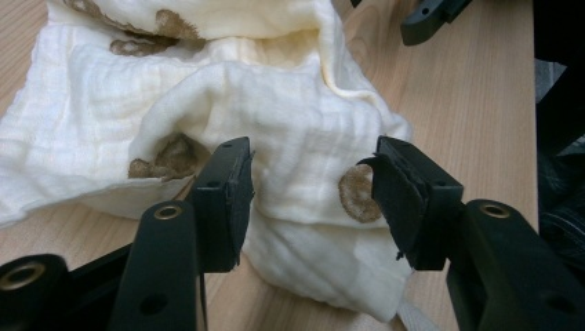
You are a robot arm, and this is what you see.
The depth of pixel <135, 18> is 0.141 m.
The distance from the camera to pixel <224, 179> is 0.076 m.
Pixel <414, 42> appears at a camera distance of 0.158 m.
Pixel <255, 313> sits 0.112 m from the camera.
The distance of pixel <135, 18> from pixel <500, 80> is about 0.214 m.
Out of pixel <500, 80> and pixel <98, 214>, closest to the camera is pixel <98, 214>.
